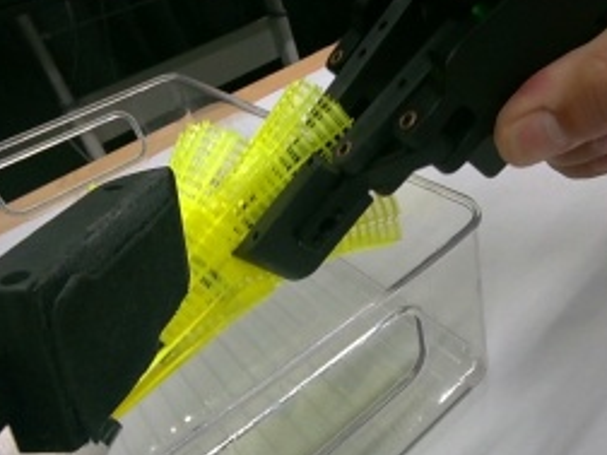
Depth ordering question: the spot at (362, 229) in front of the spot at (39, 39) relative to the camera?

Yes.

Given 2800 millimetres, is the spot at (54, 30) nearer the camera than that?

Yes.

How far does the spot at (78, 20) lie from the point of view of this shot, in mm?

Around 1633 millimetres.

